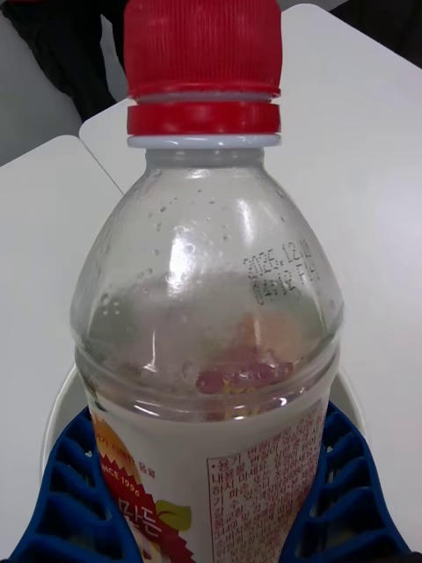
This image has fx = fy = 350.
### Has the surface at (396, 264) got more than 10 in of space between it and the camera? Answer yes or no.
Yes

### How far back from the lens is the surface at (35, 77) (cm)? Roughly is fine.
106

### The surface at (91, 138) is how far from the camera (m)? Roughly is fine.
0.65

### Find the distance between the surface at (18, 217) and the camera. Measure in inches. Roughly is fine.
23

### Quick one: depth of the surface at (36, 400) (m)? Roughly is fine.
0.45

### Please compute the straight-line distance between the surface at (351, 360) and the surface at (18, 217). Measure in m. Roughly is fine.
0.57

